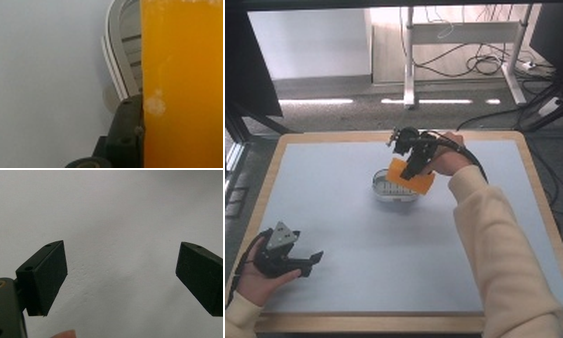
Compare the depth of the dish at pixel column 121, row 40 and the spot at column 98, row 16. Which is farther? spot at column 98, row 16
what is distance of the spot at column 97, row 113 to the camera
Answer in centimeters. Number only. 23.0
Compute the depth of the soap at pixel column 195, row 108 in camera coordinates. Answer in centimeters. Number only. 7.8
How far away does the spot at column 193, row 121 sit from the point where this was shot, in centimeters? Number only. 7.9
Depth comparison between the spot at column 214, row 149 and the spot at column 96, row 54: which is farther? spot at column 96, row 54
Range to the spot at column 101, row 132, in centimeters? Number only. 22.8
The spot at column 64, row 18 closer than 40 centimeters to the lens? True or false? True
